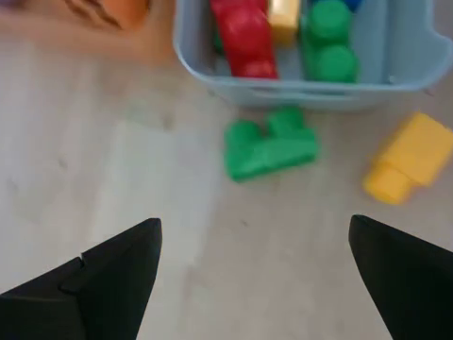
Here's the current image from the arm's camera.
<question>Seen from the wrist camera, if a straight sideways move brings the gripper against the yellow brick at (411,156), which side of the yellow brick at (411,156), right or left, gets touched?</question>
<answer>left</answer>
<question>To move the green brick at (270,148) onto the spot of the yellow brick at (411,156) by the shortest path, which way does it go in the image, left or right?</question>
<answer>right</answer>
